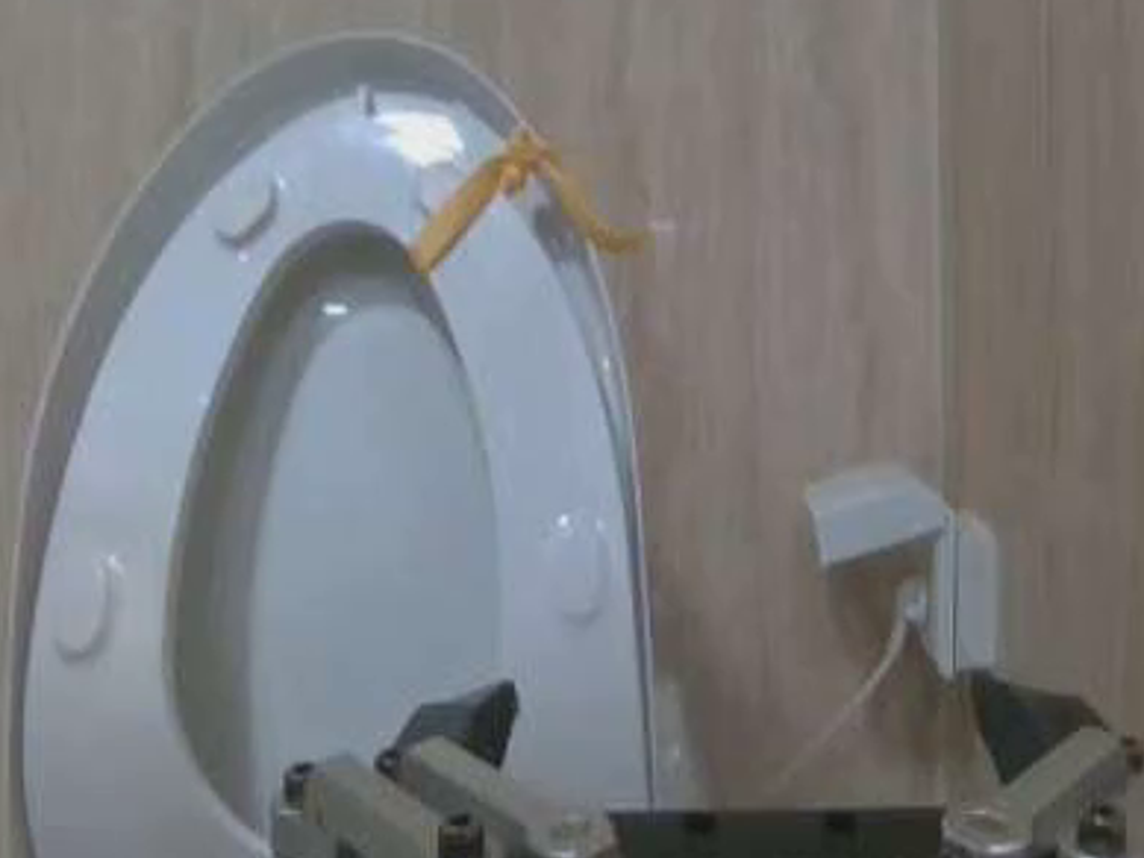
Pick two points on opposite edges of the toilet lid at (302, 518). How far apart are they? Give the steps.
Physical size ≈ 35.6 cm
Opposite edges: (22, 535), (632, 499)
Size in the image = √((632 - 22)² + (535 - 499)²) = 611 px
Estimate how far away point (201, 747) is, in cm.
58.3
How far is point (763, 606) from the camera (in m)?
0.951
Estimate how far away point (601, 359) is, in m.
0.608
